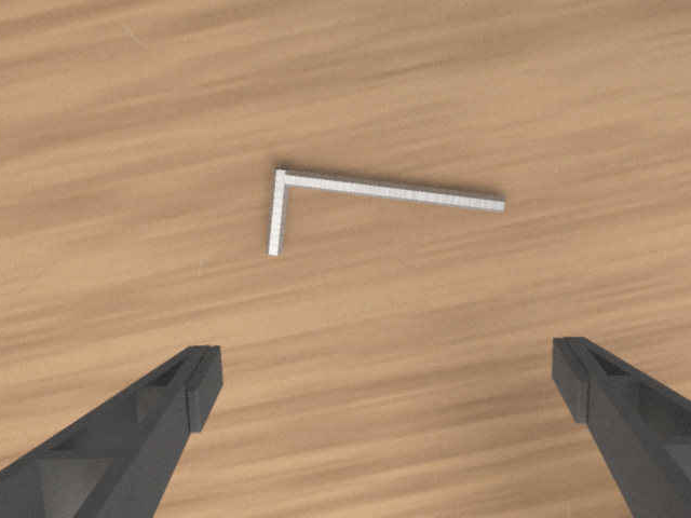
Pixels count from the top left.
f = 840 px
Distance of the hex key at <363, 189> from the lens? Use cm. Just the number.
24.7

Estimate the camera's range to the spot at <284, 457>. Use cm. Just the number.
27.7

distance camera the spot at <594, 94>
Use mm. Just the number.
242

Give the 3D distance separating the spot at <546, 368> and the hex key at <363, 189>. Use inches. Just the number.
3.3

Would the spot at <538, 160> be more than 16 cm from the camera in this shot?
yep

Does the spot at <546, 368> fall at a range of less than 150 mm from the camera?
nope

